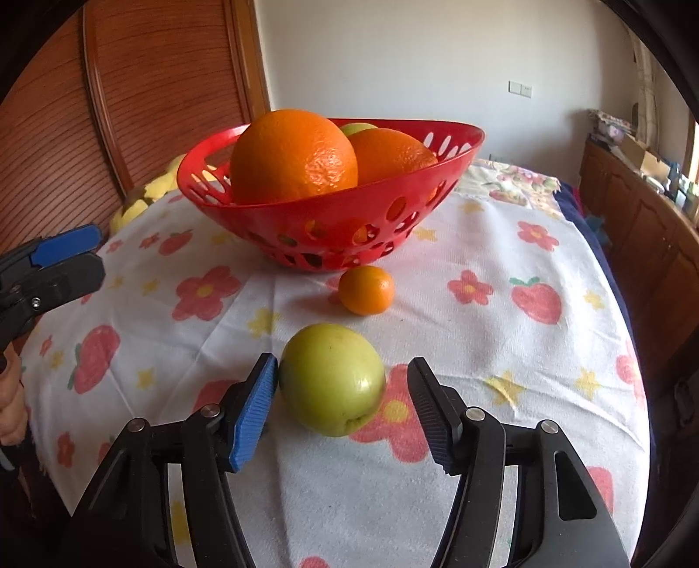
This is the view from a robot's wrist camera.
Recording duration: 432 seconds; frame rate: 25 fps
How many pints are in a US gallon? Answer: 8 pints
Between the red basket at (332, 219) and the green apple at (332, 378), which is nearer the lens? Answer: The green apple
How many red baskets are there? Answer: There is one red basket.
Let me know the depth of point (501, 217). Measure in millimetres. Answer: 255 millimetres
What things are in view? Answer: Basket, fruit, tablecloth, gripper, wall switch, wooden cabinets
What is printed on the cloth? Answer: It has flowers, strawberries and stars printed on it.
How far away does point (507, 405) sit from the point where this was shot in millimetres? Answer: 121 millimetres
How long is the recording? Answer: The recording is 432 seconds long.
